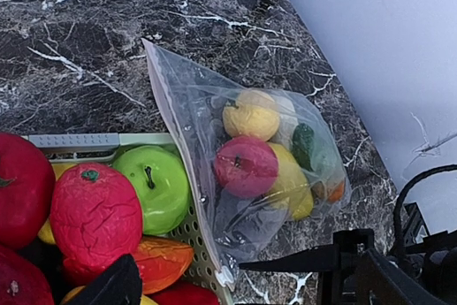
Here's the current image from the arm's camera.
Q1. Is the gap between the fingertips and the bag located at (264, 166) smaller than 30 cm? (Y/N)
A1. Y

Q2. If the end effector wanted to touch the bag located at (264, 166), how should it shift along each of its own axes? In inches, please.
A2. right by 1 in; down by 5 in; forward by 9 in

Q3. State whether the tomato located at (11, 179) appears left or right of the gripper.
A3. left

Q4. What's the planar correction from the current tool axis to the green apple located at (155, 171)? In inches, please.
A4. left by 3 in; down by 2 in

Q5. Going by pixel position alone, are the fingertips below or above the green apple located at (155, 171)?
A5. below

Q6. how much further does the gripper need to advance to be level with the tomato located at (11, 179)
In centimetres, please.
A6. 5 cm

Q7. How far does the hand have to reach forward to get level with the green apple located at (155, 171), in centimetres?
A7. 13 cm

